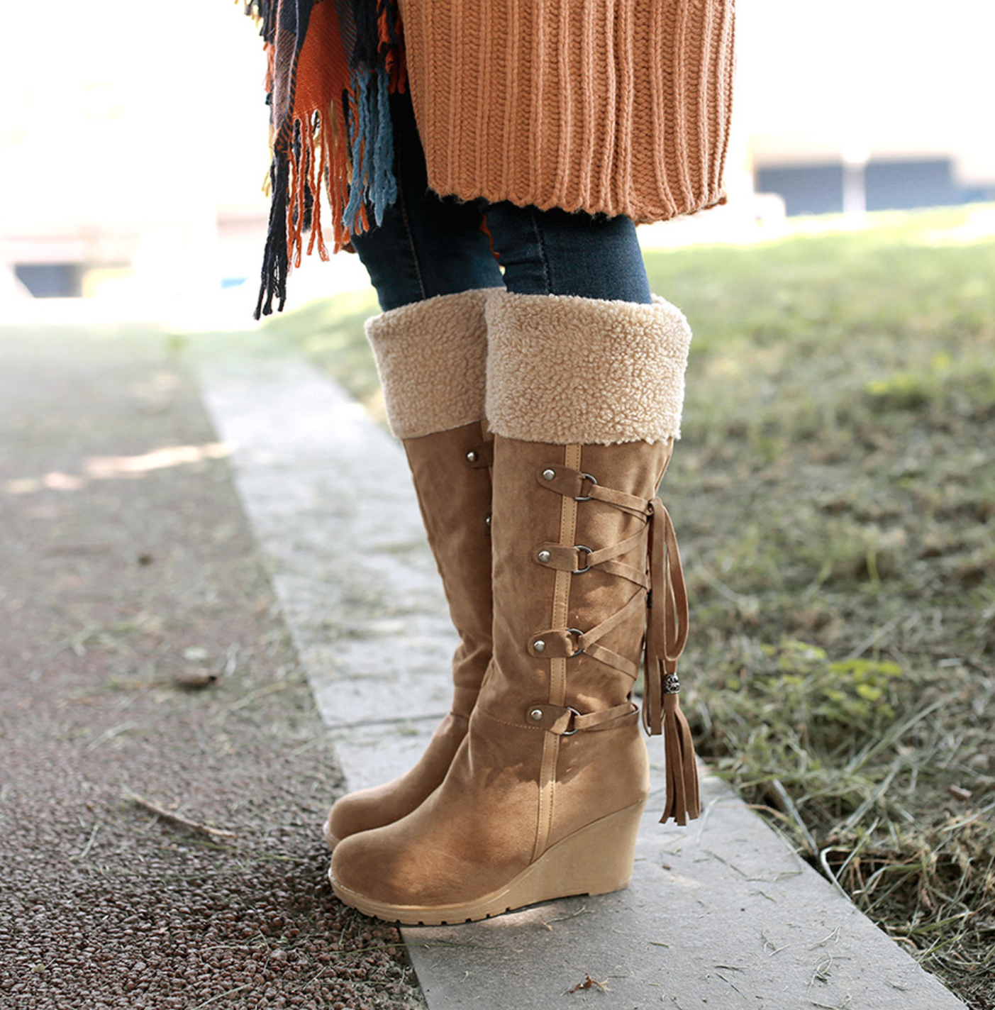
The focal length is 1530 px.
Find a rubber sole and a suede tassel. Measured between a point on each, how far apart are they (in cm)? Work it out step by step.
Rubber sole: at (537, 880), depth ≈ 110.0 cm
Suede tassel: at (664, 667), depth ≈ 110.6 cm
Gap across the image ≈ 17.8 cm
Depth gap = 110.6 - 110.0 = 0.6 cm
Straight-line distance = √(gap across the image² + depth gap²) = √(17.8² + 0.6²) = 17.8 cm
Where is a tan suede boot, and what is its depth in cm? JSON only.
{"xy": [557, 626], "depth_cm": 106.4}
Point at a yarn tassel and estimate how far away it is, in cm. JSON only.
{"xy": [275, 242], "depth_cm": 103.9}
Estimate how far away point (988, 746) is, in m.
1.345
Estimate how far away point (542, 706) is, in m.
1.076
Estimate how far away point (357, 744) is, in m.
1.385
